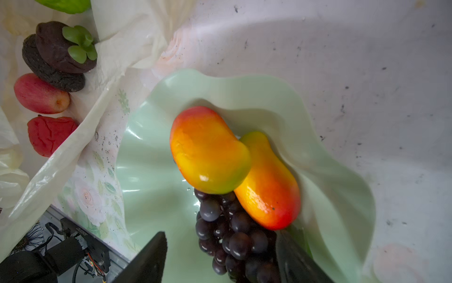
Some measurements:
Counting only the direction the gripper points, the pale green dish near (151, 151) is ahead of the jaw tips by 9.9 centimeters.
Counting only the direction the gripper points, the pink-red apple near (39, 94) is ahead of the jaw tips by 20.5 centimeters.
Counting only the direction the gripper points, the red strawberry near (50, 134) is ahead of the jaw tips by 18.6 centimeters.
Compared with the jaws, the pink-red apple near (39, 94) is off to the left.
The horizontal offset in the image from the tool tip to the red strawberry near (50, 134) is 28.0 centimeters left.
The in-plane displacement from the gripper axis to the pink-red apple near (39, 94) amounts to 28.8 centimeters left and 4.8 centimeters up.
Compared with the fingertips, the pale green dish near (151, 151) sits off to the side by 7.7 centimeters left.
